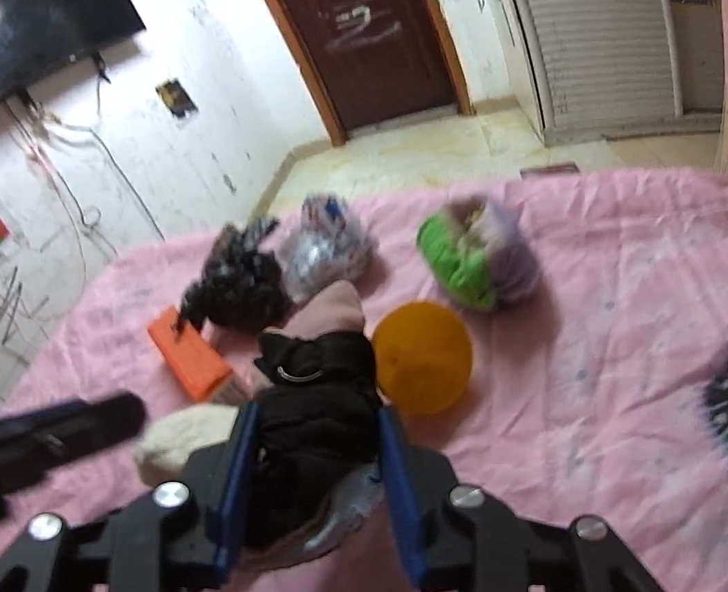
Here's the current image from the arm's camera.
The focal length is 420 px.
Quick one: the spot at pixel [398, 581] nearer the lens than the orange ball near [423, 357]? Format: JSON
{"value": true}

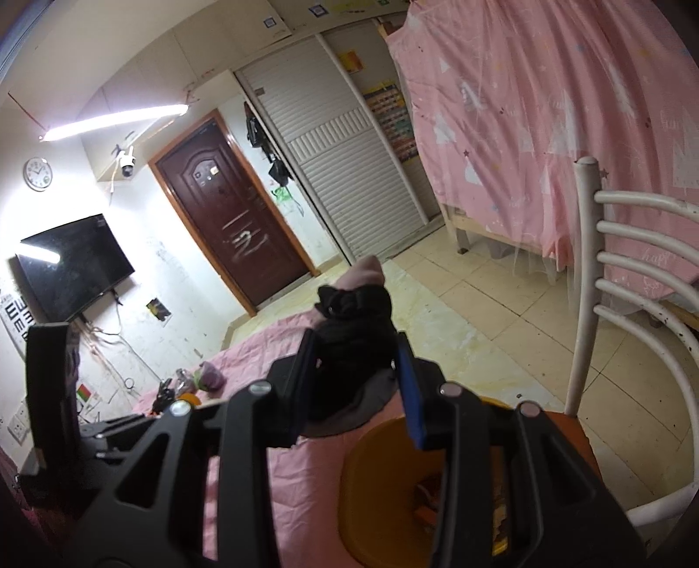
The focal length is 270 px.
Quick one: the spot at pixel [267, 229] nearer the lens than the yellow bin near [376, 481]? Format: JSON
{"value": false}

